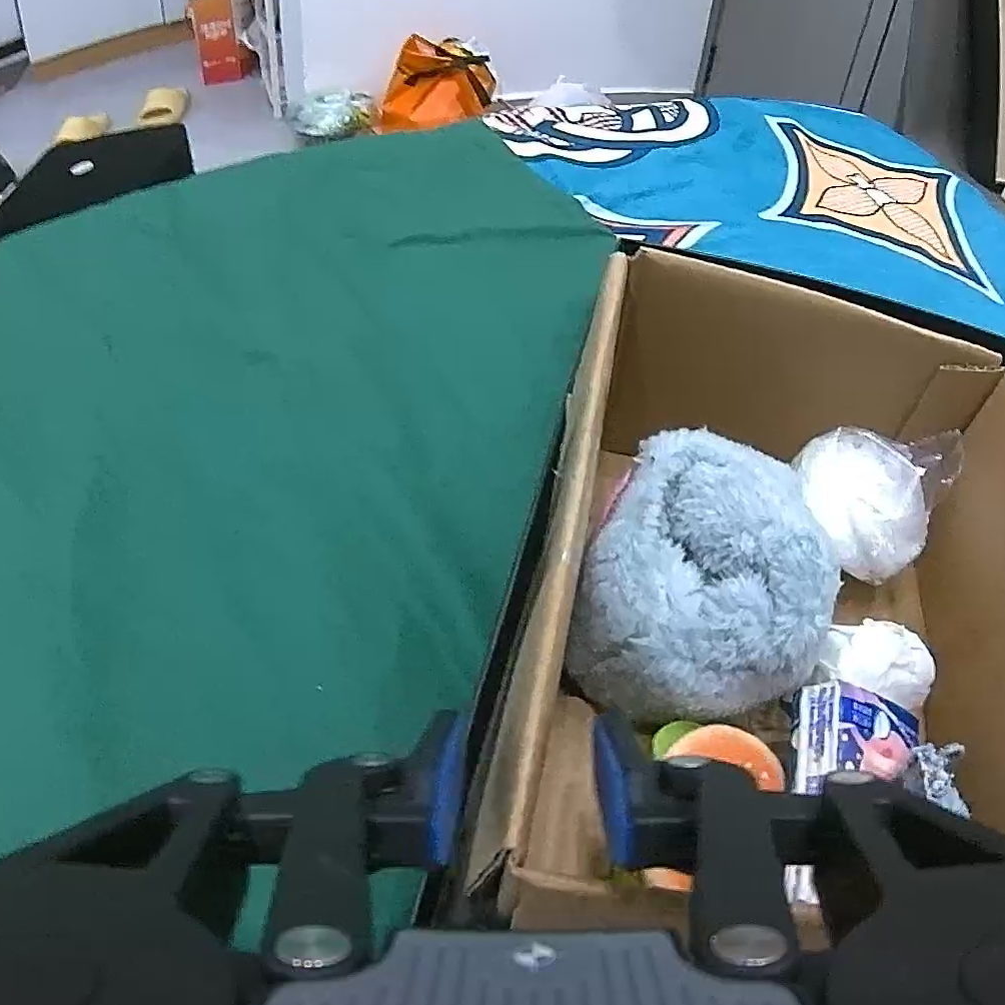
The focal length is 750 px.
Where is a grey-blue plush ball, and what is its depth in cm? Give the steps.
Pixel: (709, 581)
Opposite edges: (658, 719), (759, 453)
Size in the image = √((759 − 658)² + (719 − 453)²) = 285 px
Physical size ≈ 8.4 cm
Distance from the camera = focal length × physical size ÷ size in the image = 750 × 8.4 ÷ 285 = 22.1 cm
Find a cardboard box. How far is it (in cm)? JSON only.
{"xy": [219, 11], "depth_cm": 141.0}
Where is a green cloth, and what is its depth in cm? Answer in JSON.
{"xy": [169, 481], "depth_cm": 30.0}
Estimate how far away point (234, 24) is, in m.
1.443
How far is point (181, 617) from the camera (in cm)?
26.4
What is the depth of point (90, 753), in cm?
23.0
